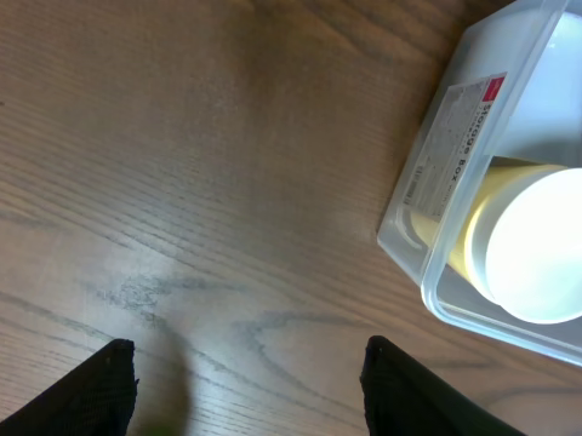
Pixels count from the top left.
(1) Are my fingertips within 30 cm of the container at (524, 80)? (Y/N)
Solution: Y
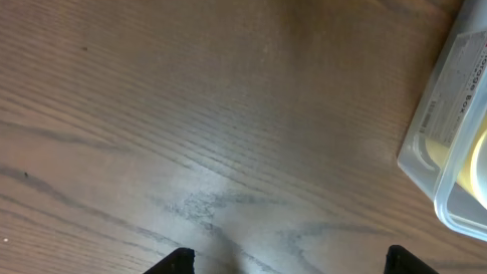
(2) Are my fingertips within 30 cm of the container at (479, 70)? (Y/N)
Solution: Y
